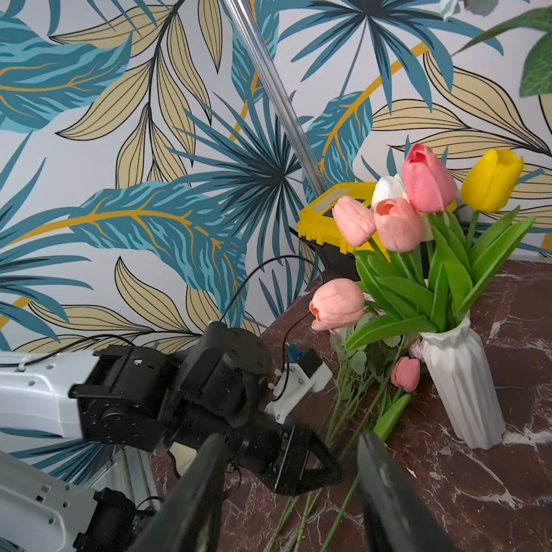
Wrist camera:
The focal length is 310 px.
Is a rightward move in the image the correct choice for getting from the pink tulip located at column 353, row 217 to the yellow tulip located at column 495, row 175?
Answer:
yes
A crop window is centered on the pink tulip located at column 353, row 217. To re-center it on the yellow tulip located at column 495, row 175, which way should it slide, left or right?
Answer:
right
If the bloom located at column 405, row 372 were moved to exactly where the coral-pink fabric tulip located at column 430, row 185 is, would it look smaller in the photo?
Answer:
no
If this image were projected onto a see-through screen, is the bloom on the left or right for viewers behind the screen?
Answer:
left
If the two objects were slid sideways until they lined up along the camera's line of sight, which would be blocked from view, the coral-pink fabric tulip located at column 430, row 185 or the bloom?
Answer:
the bloom
